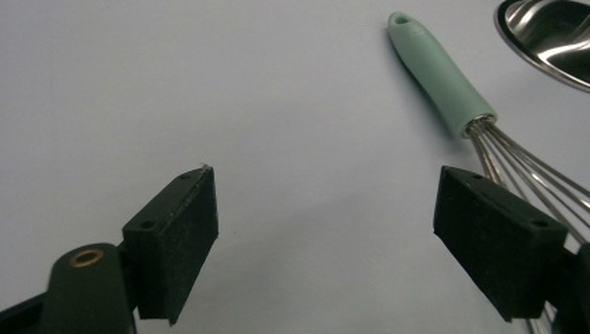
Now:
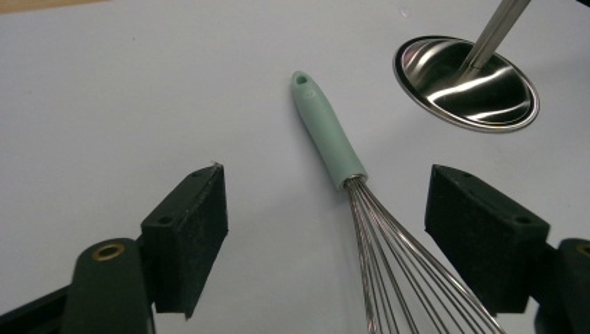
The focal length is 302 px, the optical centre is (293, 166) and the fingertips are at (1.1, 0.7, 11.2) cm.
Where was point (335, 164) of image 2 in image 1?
[452, 107]
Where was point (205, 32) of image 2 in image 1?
out of view
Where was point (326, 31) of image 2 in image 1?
out of view
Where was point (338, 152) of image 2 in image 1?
[456, 93]
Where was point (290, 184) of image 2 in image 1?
[388, 133]
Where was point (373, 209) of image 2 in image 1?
[506, 150]
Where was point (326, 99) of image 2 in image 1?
[434, 39]
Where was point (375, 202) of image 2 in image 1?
[509, 143]
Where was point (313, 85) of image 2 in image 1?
[417, 25]
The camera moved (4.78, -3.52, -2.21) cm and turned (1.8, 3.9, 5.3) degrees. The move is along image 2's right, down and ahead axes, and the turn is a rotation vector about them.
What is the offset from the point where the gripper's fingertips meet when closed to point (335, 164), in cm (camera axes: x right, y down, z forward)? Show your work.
In image 1: (452, 107)
Lens distortion: small
With the camera's turn undone = (452, 107) rotated by (-1.8, -3.9, -5.3) degrees = (420, 106)
Shift in x = 420 - 335 = 85 px
Pixels from centre = 420 - 293 = 127 px
Depth = (focal length * move right - pixels from centre * move ahead) / shift = (302 * 4.78 - 127 * (-2.21)) / 85 = (1443.56 - (-280.67)) / 85 = 1724.23 / 85 = 20.3 cm
Right of the camera = (x - centre x) * depth / focal length = (335 - 293) * 20.3 / 302 = 2.8 cm
Down from the camera = (y - centre y) * depth / focal length = (164 - 166) * 20.3 / 302 = -0.1 cm
From the fingertips = (right, down, depth) - fingertips = (2.8, -0.1, 20.3) - (1.1, 0.7, 11.2) = (1.7, -0.8, 9.1) cm
Between the fingers? no
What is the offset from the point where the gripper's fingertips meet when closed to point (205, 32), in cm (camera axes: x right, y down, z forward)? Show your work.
In image 1: out of view, so can't triangulate
Estimated depth ~ 30.7 cm
Right of the camera = (x - centre x) * depth / focal length = (205 - 293) * 30.7 / 302 = -8.9 cm
Down from the camera = (y - centre y) * depth / focal length = (32 - 166) * 30.7 / 302 = -13.6 cm
From the fingertips = (right, down, depth) - fingertips = (-8.9, -13.6, 30.7) - (1.1, 0.7, 11.2) = (-10.0, -14.3, 19.5) cm
Between the fingers? no
